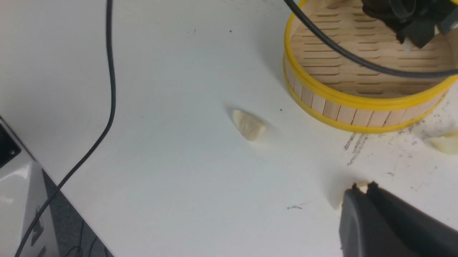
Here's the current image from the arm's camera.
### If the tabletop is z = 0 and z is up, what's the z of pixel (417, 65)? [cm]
3.4

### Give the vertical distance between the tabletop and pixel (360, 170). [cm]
0.0

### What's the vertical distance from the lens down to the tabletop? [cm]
38.1

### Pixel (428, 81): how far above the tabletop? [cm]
3.1

